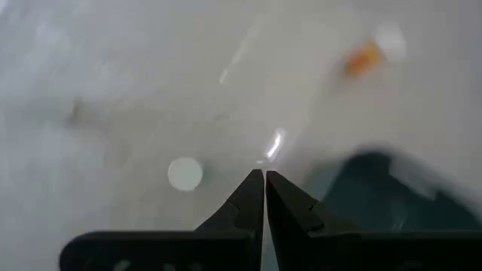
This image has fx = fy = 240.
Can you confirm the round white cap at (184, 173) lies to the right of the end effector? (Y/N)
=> N
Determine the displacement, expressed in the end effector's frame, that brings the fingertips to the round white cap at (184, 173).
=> left 5.9 cm / down 4.3 cm / forward 8.6 cm
